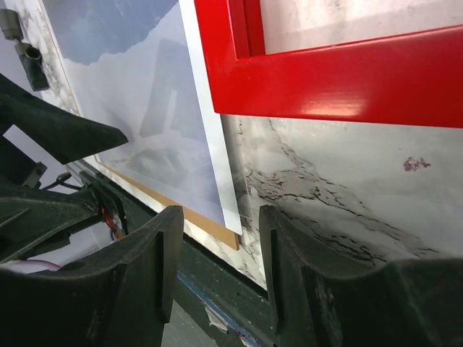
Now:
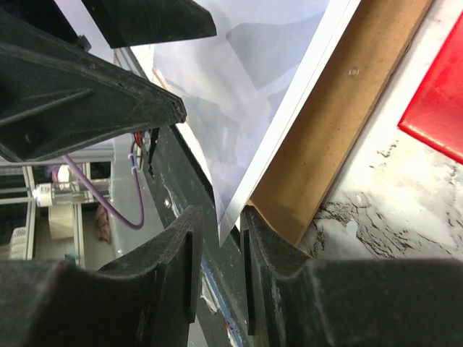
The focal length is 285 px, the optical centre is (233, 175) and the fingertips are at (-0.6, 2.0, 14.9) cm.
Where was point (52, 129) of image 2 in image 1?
[12, 238]
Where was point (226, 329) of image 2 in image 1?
[240, 338]
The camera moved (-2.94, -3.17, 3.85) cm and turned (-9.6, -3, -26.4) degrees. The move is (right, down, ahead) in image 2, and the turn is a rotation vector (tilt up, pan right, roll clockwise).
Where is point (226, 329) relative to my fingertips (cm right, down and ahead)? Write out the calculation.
Same point in image 1: (240, 338)
Lens distortion: small
Without the rotation = (240, 338) rotated by (9.6, 3, 26.4) degrees = (196, 271)
Shift in y = 271 - 329 = -58 px
Pixels from centre = 271 - 175 = 96 px
Depth = (focal length · move down - pixels from centre · move ahead) / shift = (285 · (-3.17) - 96 · 3.85) / (-58) = (-903.45 - 369.6) / (-58) = -1273.05 / (-58) = 21.9 cm
Right of the camera ≈ -0.5 cm
Down from the camera ≈ 12.0 cm
Offset = (right, down, depth) - fingertips = (-0.5, 12.0, 21.9) - (-0.6, 2.0, 14.9) = (0.1, 10.0, 7.0) cm
Between the fingers? no
